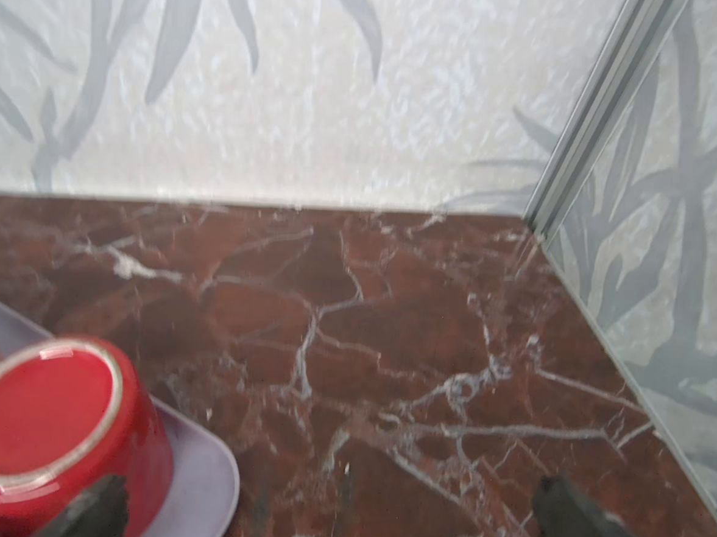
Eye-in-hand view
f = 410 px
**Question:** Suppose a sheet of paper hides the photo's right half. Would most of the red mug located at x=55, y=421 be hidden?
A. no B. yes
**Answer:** A.

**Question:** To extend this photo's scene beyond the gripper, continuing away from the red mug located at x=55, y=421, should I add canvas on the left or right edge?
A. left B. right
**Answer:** B.

